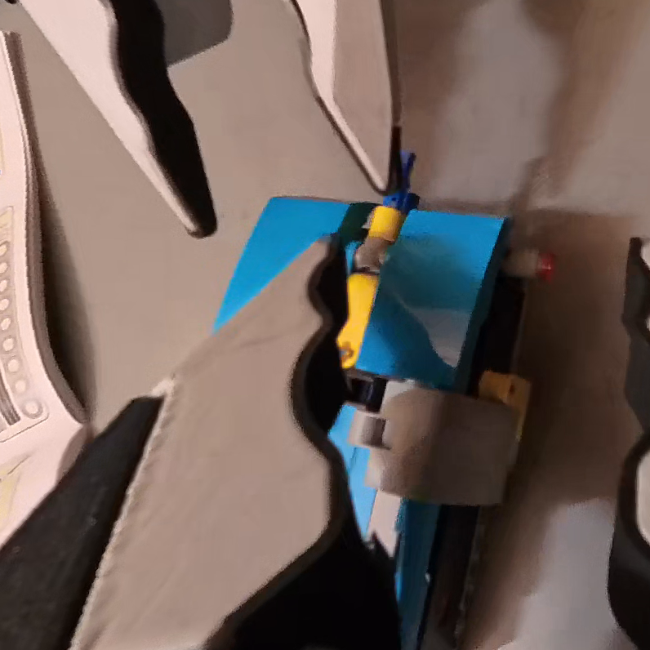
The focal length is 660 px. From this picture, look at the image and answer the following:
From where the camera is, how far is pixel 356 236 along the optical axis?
16.6 cm

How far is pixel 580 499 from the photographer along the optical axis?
168mm

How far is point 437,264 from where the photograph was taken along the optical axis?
0.478 feet

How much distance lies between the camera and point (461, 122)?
0.209 metres

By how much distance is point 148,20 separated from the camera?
6.41 inches

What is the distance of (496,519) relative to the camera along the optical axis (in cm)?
18.0
